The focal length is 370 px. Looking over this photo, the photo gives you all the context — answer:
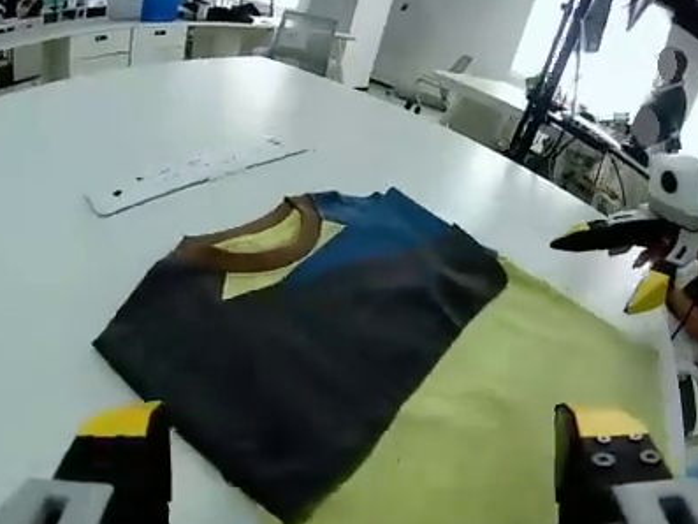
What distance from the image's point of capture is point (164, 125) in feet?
1.48

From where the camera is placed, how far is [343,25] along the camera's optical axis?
3661 millimetres

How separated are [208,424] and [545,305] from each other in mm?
319

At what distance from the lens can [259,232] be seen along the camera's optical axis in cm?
30.8

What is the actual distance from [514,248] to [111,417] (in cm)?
42.4

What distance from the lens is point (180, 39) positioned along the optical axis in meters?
1.83

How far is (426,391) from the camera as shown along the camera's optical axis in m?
0.22

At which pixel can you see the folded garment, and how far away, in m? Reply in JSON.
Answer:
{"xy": [298, 315], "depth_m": 0.246}

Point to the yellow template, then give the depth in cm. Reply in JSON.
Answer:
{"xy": [482, 456], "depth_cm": 19.2}

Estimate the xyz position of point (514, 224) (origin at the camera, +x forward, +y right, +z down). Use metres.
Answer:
(0.468, 0.225, -0.051)

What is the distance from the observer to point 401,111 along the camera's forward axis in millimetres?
806

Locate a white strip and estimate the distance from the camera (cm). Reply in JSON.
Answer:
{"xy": [180, 174], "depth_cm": 35.7}

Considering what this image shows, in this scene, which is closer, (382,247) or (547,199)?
(382,247)

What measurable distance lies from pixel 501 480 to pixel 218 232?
27.8 cm

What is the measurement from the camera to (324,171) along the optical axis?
0.44 m

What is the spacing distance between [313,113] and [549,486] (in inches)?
25.03

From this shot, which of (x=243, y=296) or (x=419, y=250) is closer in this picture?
(x=243, y=296)

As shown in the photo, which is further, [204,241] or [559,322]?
[559,322]

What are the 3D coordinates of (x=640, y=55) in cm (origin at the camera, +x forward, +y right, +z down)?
(278.6, 339.1, -239.2)

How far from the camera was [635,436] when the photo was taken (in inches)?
2.64
